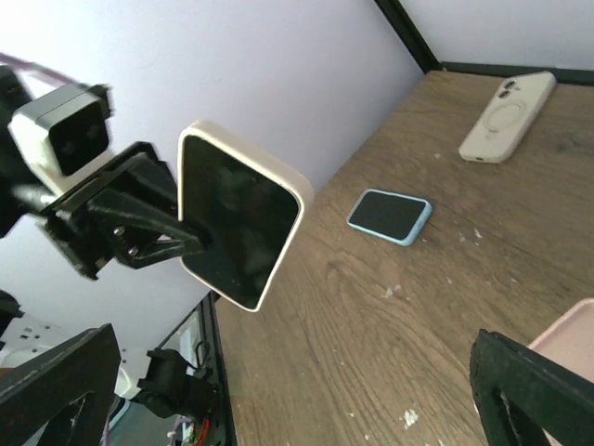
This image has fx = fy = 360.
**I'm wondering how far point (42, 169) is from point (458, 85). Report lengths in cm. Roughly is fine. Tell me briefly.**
The direct distance between point (458, 85) and point (42, 169) works out to 67 cm.

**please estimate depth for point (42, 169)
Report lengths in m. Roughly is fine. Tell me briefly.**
The range from the camera to point (42, 169) is 0.23 m.

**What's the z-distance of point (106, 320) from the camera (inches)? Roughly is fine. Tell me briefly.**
Point (106, 320) sits 34 in from the camera.

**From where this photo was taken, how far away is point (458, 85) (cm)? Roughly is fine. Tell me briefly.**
The distance from the camera to point (458, 85) is 66 cm.

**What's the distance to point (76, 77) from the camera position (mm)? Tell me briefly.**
The camera is separated from point (76, 77) by 637 mm.

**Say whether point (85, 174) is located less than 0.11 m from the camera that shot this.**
No

